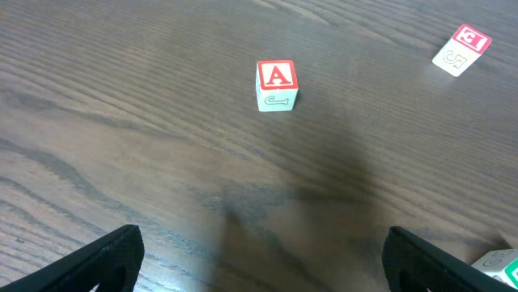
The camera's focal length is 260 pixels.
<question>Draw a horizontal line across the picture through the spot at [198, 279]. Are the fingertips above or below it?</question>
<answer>above</answer>
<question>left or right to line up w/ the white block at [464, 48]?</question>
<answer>right</answer>
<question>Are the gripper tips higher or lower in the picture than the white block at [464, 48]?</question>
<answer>lower</answer>
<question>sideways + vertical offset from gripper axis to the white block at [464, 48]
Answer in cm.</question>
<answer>right: 18.7, then up: 4.8</answer>
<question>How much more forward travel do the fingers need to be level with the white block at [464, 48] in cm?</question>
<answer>18.4</answer>
